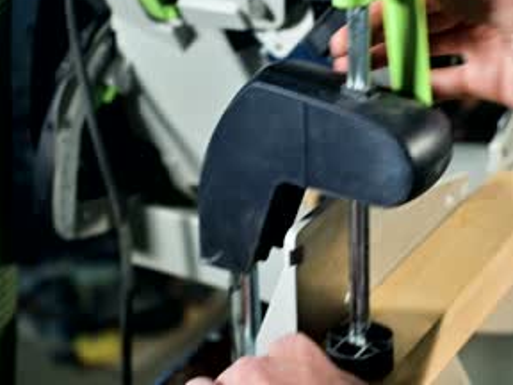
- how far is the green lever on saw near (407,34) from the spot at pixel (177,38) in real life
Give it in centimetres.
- 39.0 cm
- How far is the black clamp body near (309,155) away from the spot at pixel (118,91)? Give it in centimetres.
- 48.2 cm
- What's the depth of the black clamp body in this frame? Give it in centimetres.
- 92.0 cm
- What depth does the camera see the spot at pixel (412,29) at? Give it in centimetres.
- 93.9 cm
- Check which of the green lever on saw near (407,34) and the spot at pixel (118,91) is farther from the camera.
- the spot at pixel (118,91)
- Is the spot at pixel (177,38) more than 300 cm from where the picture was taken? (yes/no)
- no
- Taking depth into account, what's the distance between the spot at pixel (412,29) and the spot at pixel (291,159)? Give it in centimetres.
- 9.4 cm
